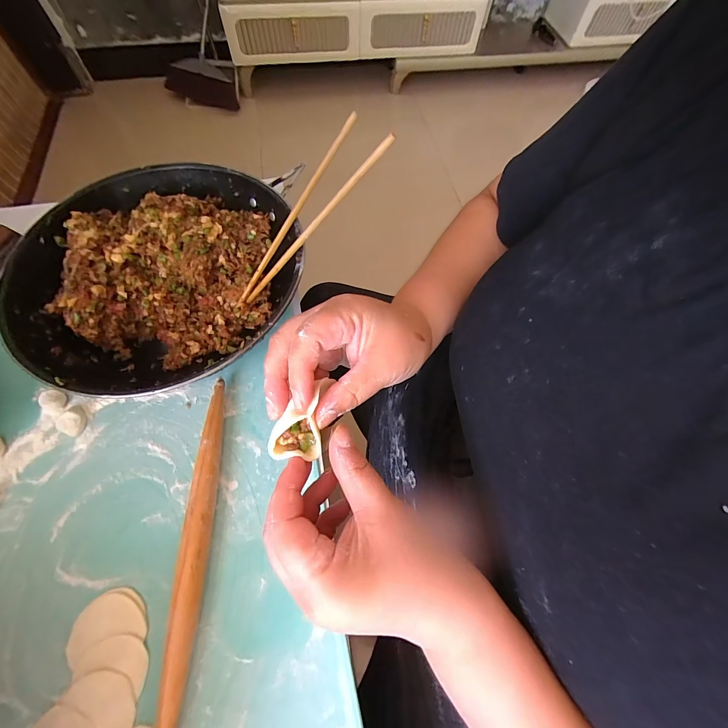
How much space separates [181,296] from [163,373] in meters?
0.10

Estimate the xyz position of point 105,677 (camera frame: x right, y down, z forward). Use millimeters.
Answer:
(-219, 265, 272)

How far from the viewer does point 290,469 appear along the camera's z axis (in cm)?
17.6

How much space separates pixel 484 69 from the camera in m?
1.66

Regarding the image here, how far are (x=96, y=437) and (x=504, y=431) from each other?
1.384 ft

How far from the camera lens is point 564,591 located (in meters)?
0.14

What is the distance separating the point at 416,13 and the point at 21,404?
77.98 inches

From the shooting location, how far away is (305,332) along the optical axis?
6.97 inches

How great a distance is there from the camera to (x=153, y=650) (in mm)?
286

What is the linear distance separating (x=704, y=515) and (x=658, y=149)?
0.537ft

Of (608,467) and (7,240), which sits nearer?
(608,467)

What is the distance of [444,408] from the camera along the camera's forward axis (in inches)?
11.54

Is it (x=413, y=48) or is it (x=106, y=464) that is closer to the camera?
(x=106, y=464)

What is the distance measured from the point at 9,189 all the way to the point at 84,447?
1.63 metres

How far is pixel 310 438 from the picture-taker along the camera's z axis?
188 mm

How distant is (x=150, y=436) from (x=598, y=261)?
17.03 inches

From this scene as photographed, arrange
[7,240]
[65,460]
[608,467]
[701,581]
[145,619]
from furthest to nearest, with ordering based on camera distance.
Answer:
1. [7,240]
2. [65,460]
3. [145,619]
4. [608,467]
5. [701,581]

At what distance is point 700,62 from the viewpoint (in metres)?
0.15

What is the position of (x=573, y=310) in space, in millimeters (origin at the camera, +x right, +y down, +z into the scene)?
(107, -27, 164)

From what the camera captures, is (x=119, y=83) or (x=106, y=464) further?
(x=119, y=83)

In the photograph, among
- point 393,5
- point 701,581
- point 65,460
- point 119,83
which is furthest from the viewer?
point 119,83

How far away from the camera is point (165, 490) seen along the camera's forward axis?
1.113ft

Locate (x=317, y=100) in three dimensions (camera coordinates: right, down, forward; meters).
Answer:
(-0.241, -1.380, 1.681)
